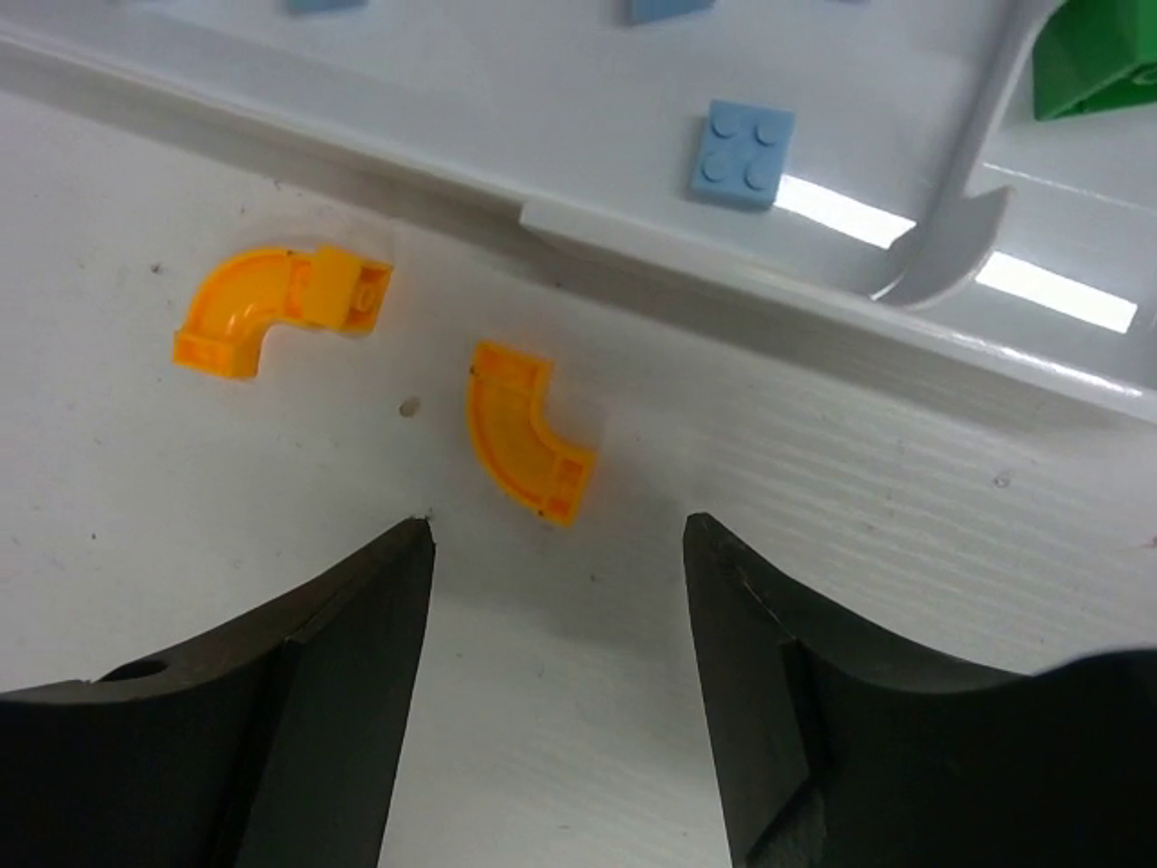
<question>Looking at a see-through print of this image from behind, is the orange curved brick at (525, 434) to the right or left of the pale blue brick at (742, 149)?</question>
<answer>right</answer>
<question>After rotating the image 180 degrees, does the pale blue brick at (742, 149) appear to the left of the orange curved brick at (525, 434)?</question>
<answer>yes</answer>
